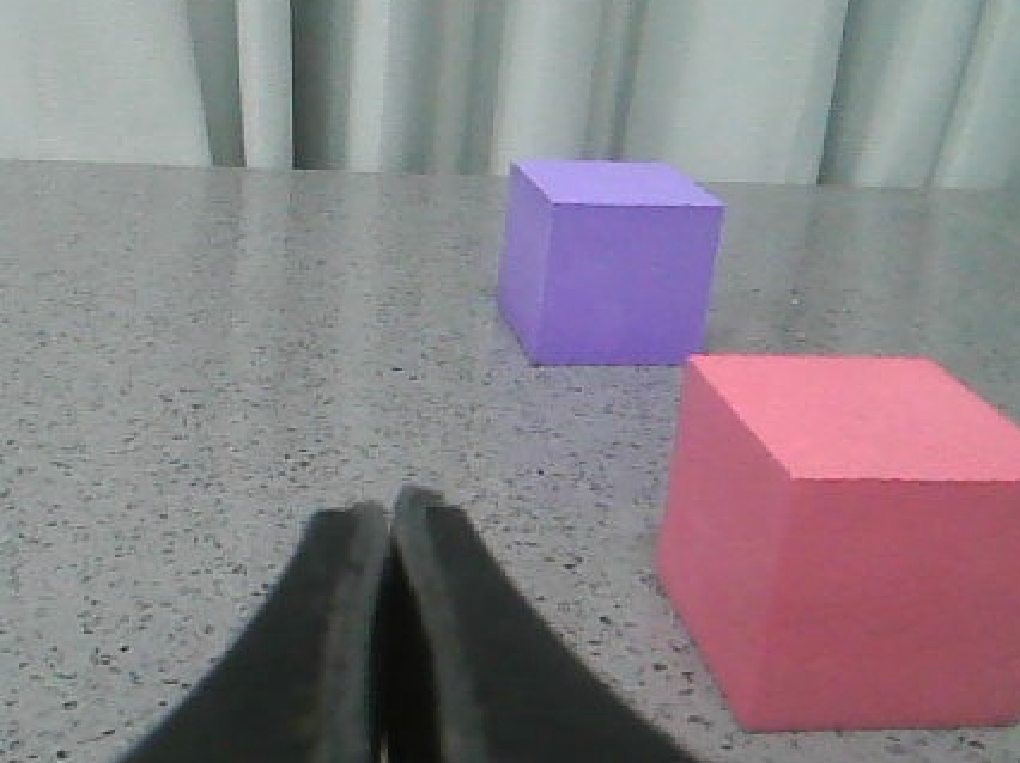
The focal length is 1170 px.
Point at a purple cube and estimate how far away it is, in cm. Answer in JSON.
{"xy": [611, 259], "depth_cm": 40.1}
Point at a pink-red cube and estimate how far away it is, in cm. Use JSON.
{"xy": [863, 536], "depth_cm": 22.6}
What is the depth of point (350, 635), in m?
0.092
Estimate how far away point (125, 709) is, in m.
0.236
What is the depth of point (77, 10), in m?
0.618
